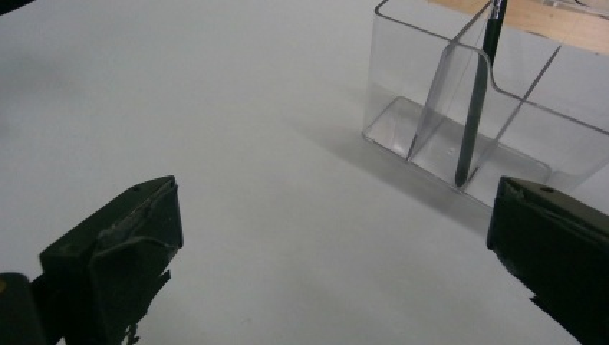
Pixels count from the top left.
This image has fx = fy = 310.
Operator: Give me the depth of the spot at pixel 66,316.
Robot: Somewhere near 5.8 centimetres.
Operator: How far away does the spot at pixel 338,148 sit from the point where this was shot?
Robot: Depth: 24.2 centimetres.
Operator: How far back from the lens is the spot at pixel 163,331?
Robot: Its depth is about 17.9 centimetres.
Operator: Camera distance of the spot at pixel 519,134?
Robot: Approximately 15.3 centimetres.
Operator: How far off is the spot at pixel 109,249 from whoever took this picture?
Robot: I'd say 6.0 centimetres.
